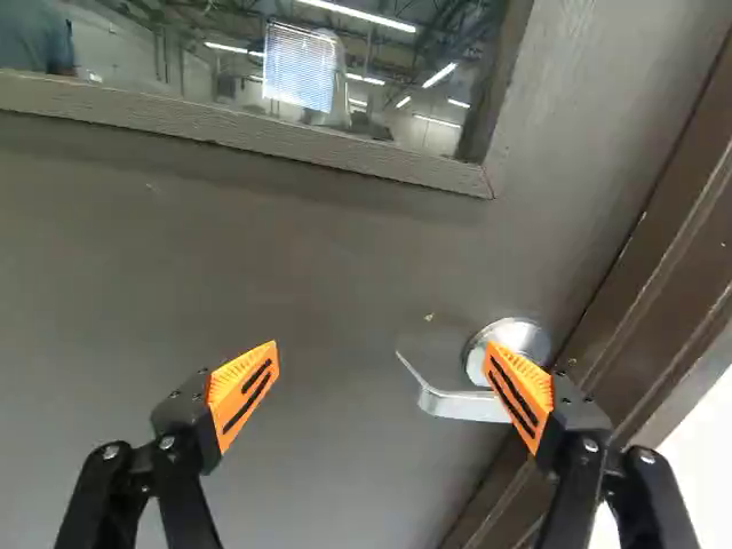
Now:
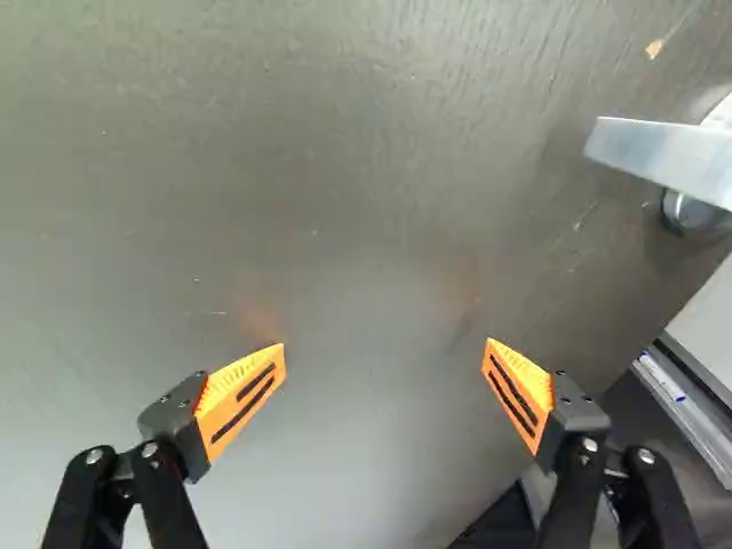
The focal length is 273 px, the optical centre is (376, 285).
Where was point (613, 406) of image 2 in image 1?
hidden
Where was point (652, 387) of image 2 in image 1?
hidden
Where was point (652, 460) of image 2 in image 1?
on the gripper
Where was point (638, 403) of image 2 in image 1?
hidden
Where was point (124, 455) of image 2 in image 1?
on the gripper
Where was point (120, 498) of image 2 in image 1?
on the gripper
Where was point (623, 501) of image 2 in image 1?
on the gripper
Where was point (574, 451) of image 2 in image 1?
on the gripper
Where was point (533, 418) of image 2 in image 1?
on the gripper
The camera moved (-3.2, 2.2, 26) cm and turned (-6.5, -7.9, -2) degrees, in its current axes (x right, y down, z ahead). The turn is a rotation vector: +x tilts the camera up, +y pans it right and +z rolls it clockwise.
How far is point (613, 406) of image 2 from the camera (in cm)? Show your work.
Same point in image 1: hidden, so can't triangulate
Estimated depth: about 70.8 cm
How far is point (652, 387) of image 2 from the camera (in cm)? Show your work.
Same point in image 1: hidden, so can't triangulate
Estimated depth: about 46.3 cm
